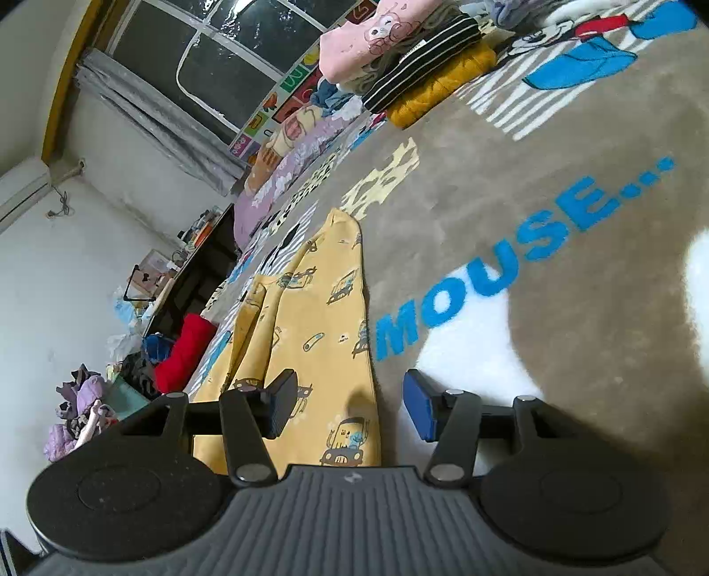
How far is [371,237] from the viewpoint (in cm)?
28.8

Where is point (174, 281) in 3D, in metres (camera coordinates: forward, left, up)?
(1.430, 0.839, 0.083)

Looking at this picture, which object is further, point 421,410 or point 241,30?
point 241,30

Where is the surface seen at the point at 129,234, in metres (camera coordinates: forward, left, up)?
(1.973, 1.584, 0.466)

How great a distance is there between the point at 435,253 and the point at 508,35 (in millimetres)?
435

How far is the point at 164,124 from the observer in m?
1.500

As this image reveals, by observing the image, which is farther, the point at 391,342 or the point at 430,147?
the point at 430,147

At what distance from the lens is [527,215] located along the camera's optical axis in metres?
0.143

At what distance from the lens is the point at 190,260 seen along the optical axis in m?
1.612

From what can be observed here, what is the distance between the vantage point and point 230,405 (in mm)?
85

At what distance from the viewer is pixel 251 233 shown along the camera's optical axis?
1539 mm

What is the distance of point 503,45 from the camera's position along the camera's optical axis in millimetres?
334

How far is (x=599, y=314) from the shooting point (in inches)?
3.57

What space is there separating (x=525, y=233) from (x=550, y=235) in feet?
0.049

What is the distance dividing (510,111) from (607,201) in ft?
0.518

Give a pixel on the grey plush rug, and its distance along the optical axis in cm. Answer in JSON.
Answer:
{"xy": [554, 186], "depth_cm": 13.6}

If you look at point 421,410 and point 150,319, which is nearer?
point 421,410

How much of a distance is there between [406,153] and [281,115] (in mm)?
1533
